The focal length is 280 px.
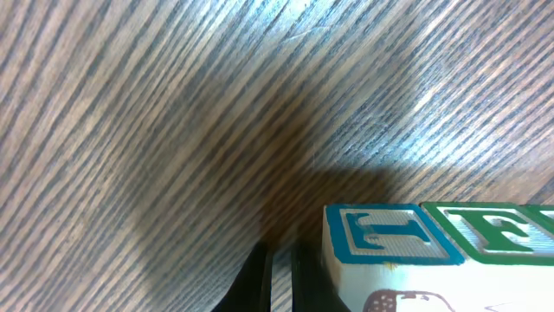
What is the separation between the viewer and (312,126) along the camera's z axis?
0.08 m

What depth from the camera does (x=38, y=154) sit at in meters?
0.09

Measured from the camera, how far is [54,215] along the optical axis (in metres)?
0.10

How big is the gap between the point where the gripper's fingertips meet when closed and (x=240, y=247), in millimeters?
13

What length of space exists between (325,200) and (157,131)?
0.06 meters

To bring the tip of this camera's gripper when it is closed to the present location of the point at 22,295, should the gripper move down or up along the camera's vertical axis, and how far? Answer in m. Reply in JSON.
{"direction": "down", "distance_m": 0.021}

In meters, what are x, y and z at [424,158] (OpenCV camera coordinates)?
(0.044, 0.000, 0.084)

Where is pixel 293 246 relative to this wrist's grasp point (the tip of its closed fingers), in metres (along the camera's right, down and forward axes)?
(0.006, -0.003, 0.002)

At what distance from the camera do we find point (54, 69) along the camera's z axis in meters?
0.08

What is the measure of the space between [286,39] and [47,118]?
7.9 centimetres

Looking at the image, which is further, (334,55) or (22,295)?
(22,295)

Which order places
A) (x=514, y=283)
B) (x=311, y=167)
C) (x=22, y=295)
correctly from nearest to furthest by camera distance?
(x=514, y=283) → (x=311, y=167) → (x=22, y=295)

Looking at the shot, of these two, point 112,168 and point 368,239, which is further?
point 112,168

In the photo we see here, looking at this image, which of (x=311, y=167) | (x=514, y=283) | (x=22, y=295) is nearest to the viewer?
(x=514, y=283)

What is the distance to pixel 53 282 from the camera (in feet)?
0.35

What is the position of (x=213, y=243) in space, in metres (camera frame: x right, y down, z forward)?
(-0.023, 0.030, 0.098)

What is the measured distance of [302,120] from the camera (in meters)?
0.08

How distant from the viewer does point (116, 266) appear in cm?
10.4

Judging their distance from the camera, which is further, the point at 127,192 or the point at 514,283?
the point at 127,192

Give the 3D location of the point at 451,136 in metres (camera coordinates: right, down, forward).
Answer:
(0.051, -0.006, 0.082)

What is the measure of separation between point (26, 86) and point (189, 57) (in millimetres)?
52

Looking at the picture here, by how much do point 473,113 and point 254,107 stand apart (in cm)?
6.3

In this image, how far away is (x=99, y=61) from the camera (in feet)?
0.27

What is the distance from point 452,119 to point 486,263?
3.9 cm

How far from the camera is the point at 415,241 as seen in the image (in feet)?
0.23

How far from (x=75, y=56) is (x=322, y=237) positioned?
3.60 inches

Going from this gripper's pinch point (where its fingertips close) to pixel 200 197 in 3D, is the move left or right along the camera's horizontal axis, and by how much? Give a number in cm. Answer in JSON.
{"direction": "left", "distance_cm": 2.5}
